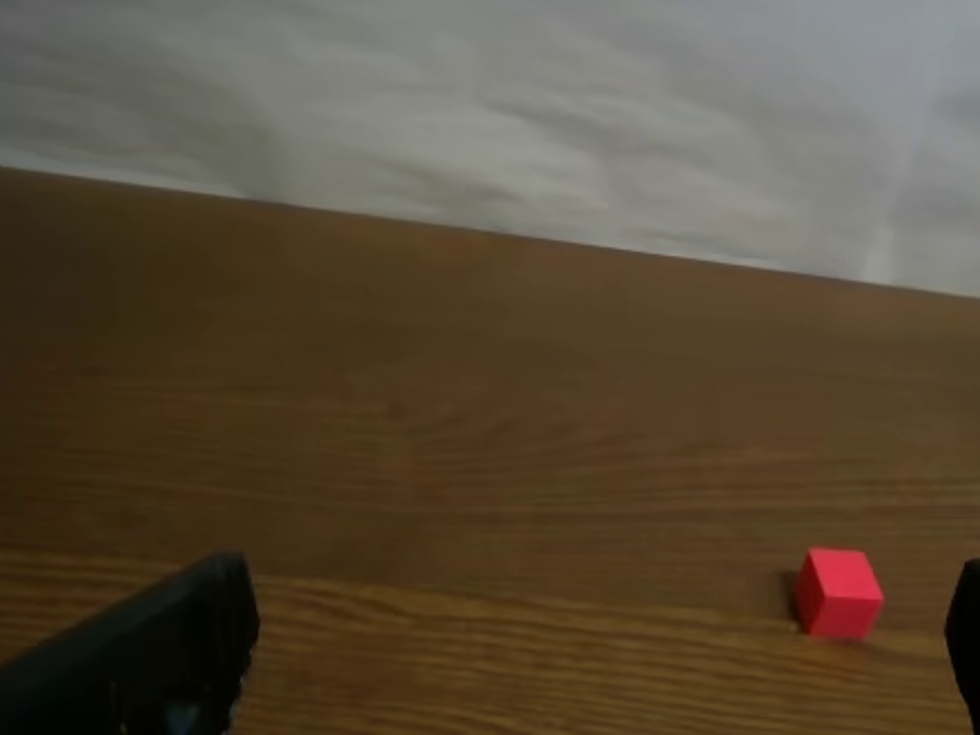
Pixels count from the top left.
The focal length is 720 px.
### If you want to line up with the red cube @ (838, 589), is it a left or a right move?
right

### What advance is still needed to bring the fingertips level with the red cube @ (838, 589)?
0.160 metres

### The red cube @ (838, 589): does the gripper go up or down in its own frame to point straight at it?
down

